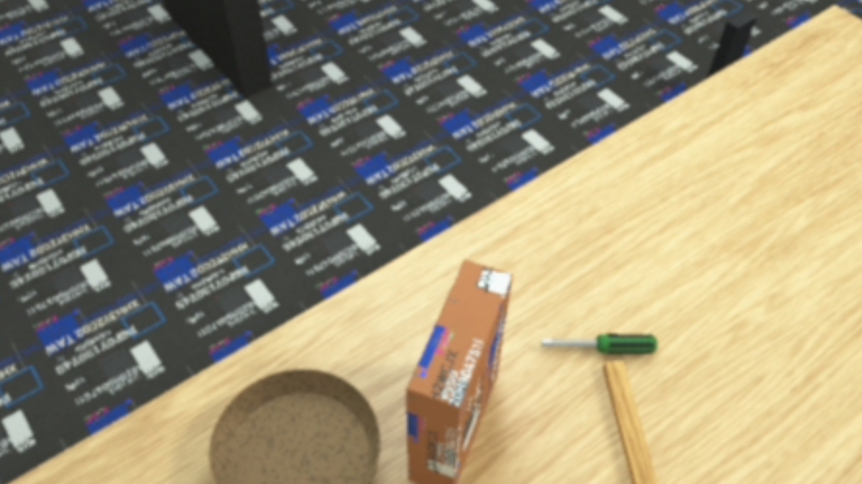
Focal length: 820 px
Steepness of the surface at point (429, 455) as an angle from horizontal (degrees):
90
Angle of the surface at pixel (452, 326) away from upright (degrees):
90
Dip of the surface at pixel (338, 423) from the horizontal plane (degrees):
0
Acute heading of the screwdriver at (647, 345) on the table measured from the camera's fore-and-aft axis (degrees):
89
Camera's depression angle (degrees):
51
